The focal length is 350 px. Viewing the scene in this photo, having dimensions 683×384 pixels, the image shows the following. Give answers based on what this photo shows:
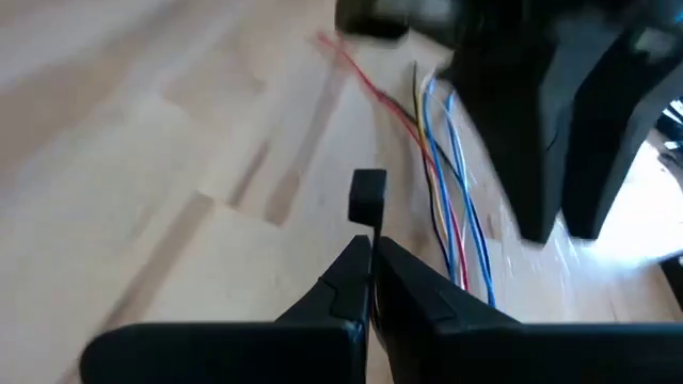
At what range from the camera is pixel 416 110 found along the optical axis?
0.850ft

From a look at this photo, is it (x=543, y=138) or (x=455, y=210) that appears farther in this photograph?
(x=455, y=210)

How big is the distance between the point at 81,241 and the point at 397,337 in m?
0.119

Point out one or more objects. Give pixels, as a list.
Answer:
- thin black zip tie (367, 197)

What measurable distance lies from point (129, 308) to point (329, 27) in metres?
0.243

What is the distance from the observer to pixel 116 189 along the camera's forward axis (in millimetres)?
141

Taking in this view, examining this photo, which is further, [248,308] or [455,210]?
[455,210]

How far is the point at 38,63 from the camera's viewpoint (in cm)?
15.9

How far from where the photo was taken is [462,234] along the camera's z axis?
0.207 metres

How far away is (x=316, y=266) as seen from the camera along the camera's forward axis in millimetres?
158

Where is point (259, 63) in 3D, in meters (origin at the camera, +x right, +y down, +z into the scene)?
(-0.052, -0.082, 0.220)

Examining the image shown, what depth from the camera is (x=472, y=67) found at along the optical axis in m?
0.132

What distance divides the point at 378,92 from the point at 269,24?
92mm

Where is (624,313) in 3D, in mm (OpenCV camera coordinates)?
(188, 80, 227)

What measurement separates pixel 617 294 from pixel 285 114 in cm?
25.3

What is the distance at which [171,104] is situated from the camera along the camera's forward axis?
175 mm

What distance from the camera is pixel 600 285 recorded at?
233 millimetres

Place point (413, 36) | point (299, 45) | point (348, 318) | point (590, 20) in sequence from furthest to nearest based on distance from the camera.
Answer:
point (413, 36), point (299, 45), point (590, 20), point (348, 318)
